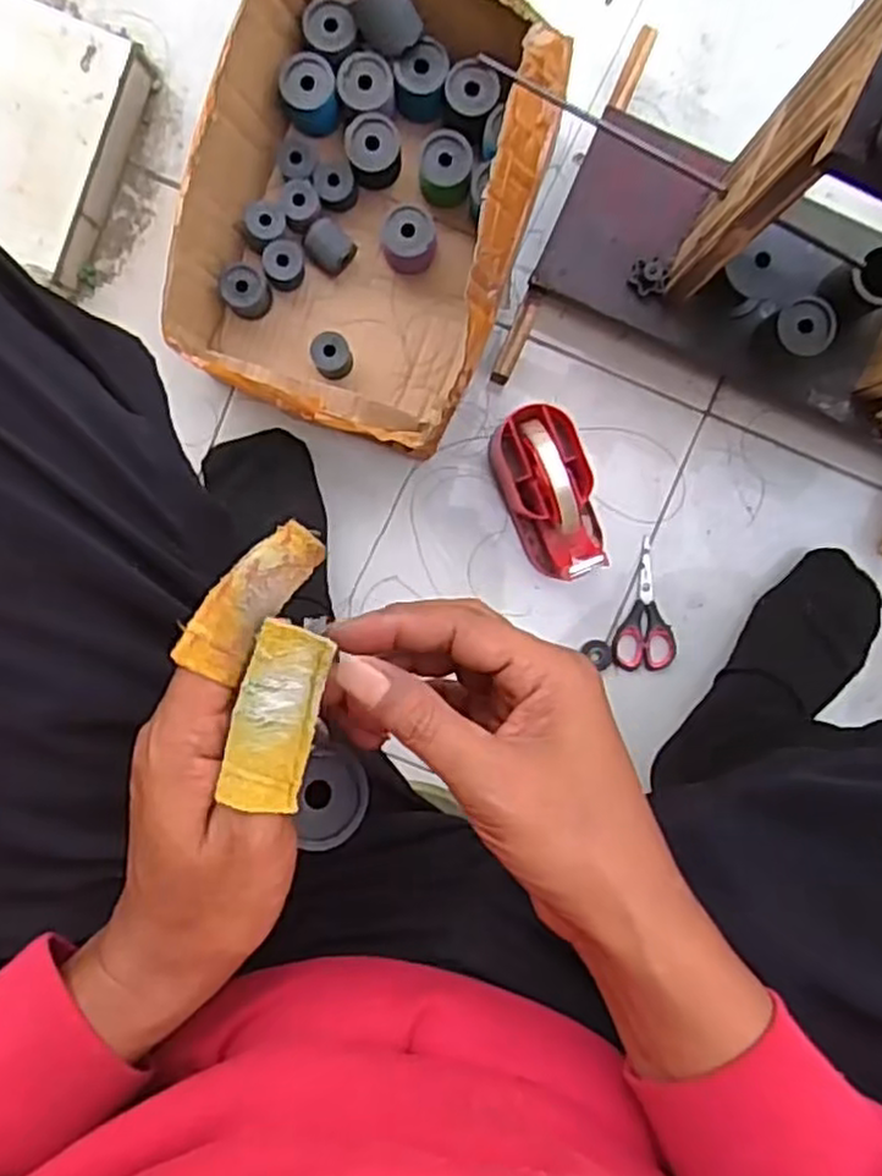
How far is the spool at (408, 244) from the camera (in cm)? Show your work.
Edge pixels: (408, 204), (408, 275)
Physical size across the line of sight ≈ 6.0 cm
Size in the image = 275 − 204 = 71 px
Focal length ≈ 820 px
Depth = focal length × physical size ÷ size in the image = 820 × 6.0 ÷ 71 = 69.3 cm
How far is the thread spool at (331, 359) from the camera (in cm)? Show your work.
Edge pixels: (331, 331), (331, 381)
Physical size across the line of sight ≈ 4.3 cm
Size in the image = 381 − 331 = 50 px
Depth = focal length × physical size ÷ size in the image = 820 × 4.3 ÷ 50 = 70.5 cm
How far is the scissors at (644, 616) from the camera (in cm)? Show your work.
Edge pixels: (645, 538), (645, 669)
Physical size across the line of sight ≈ 12.0 cm
Size in the image = 669 − 538 = 131 px
Depth = focal length × physical size ÷ size in the image = 820 × 12.0 ÷ 131 = 75.1 cm
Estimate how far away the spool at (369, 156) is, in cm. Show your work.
Edge pixels: (373, 112), (373, 190)
Physical size across the line of sight ≈ 6.6 cm
Size in the image = 190 − 112 = 78 px
Depth = focal length × physical size ÷ size in the image = 820 × 6.6 ÷ 78 = 69.4 cm
